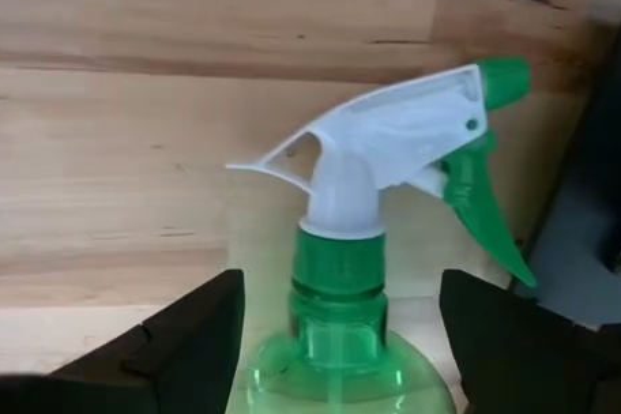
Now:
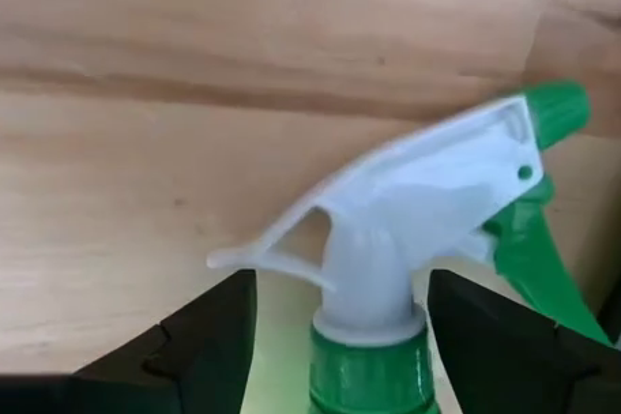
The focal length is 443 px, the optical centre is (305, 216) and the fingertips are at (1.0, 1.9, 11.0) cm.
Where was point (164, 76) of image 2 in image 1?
[142, 56]
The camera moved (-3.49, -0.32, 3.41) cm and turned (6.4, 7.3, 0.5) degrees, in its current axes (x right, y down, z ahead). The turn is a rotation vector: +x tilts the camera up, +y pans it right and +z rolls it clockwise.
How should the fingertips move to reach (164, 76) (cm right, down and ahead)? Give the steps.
Match in image 1: (142, 56)
Lens distortion: small
With the camera's turn undone = (142, 56) rotated by (-6.4, -7.3, -0.5) degrees = (80, 104)
Shift in x = 80 - 164 = -84 px
Pixels from centre = 80 - 305 = -225 px
Depth = (focal length × move right - pixels from centre × move ahead) / shift = (443 × (-3.49) - (-225) × 3.41) / (-84) = (-1546.07 - (-767.25)) / (-84) = -778.82 / (-84) = 9.3 cm
Right of the camera = (x - centre x) × depth / focal length = (164 - 305) × 9.3 / 443 = -3.0 cm
Down from the camera = (y - centre y) × depth / focal length = (76 - 216) × 9.3 / 443 = -2.9 cm
Offset = (right, down, depth) - fingertips = (-3.0, -2.9, 9.3) - (1.0, 1.9, 11.0) = (-4.0, -4.8, -1.7) cm
Between the fingers? no
